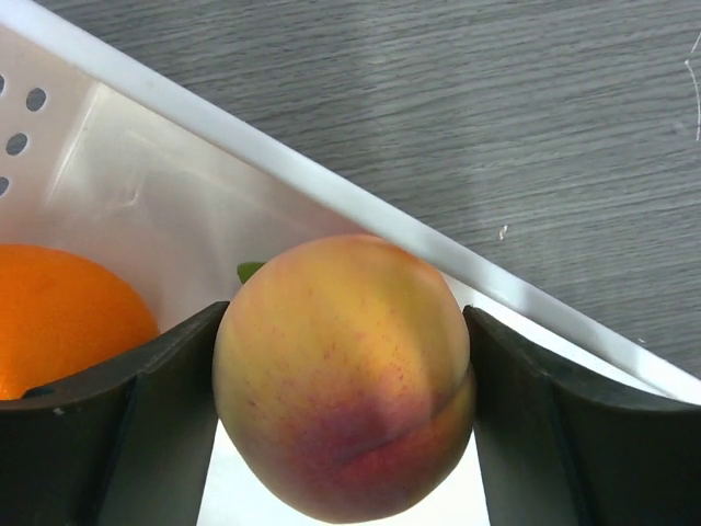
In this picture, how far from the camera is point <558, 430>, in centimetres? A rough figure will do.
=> 8 cm.
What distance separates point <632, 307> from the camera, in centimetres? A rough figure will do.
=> 17 cm.
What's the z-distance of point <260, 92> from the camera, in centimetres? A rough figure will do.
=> 15 cm.
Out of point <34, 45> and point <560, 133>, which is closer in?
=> Point <34, 45>.
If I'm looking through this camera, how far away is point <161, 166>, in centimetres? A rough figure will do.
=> 15 cm.
